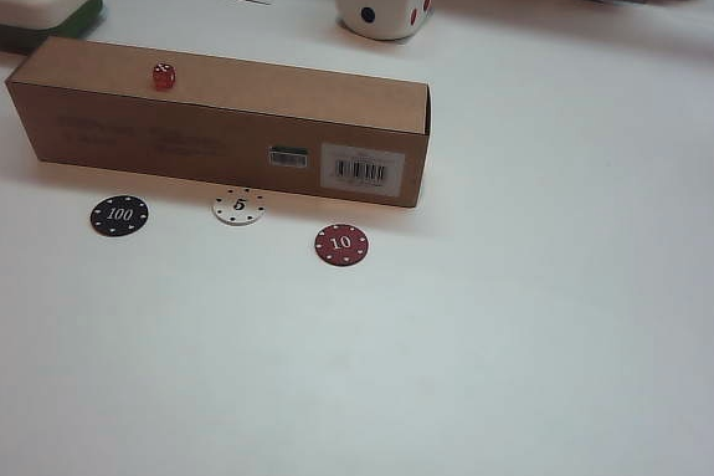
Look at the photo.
Next: overall length of the rectangular box.
Options: 29.2 cm | 18.1 cm
29.2 cm
Straight-line distance, the chip located at column 239, row 205 to the rectangular box located at column 206, row 117?
Options: 2.1 cm | 6.5 cm | 3.1 cm | 4.5 cm
6.5 cm
How much jaw opening does the rectangular box require?
Options: 5.8 cm | 9.1 cm | 3.7 cm
9.1 cm
